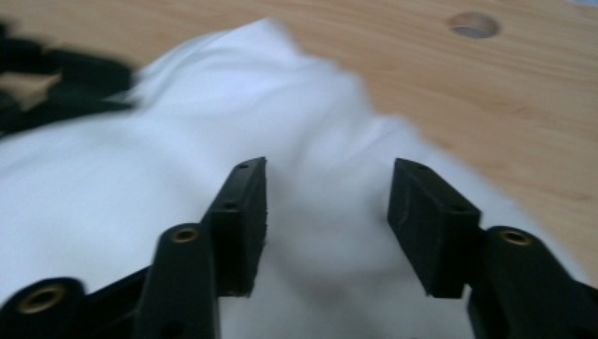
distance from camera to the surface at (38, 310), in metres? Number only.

0.050

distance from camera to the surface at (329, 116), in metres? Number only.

0.199

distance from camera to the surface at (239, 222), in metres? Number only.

0.071

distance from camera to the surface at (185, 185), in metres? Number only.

0.166

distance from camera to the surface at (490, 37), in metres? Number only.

0.288

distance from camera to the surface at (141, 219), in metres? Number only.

0.156

